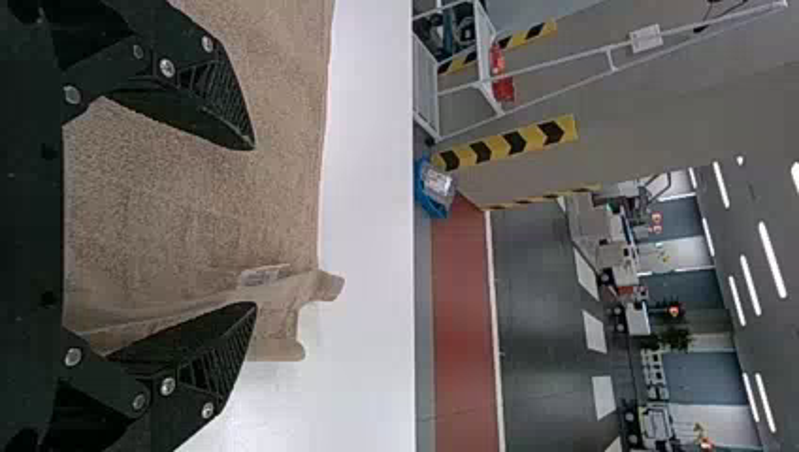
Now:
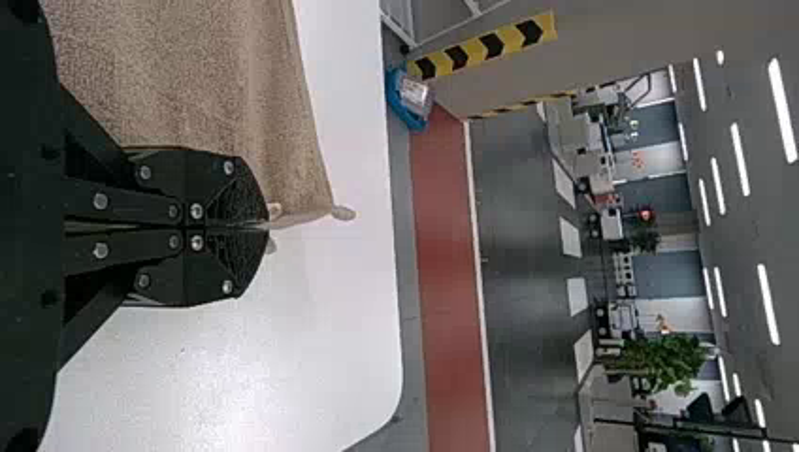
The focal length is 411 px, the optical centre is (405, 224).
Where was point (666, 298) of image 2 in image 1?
[703, 404]
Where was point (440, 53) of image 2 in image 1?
[464, 147]
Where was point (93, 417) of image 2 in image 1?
out of view
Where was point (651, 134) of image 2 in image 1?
[674, 228]
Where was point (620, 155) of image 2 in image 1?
[644, 247]
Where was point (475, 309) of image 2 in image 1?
[493, 409]
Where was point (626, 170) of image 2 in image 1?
[650, 262]
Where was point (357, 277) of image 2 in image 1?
[373, 418]
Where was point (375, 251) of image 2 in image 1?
[396, 384]
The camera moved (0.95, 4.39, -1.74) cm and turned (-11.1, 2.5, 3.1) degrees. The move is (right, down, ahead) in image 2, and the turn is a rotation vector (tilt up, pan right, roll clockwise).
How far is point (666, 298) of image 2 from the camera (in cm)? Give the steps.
In image 1: (703, 404)
Lens distortion: small
Corrected for the turn = (703, 404) rotated by (11.1, -2.5, -3.1) degrees = (667, 298)
Disparity in x = 667 - 666 = 1 px, too small to triangulate
Depth ~ 1221.6 cm
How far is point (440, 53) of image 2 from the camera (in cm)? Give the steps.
In image 1: (464, 147)
Lens distortion: small
Corrected for the turn = (464, 147) rotated by (11.1, -2.5, -3.1) degrees = (442, 58)
Disparity in y = 58 - 53 = 5 px, too small to triangulate
Depth ~ 218.1 cm
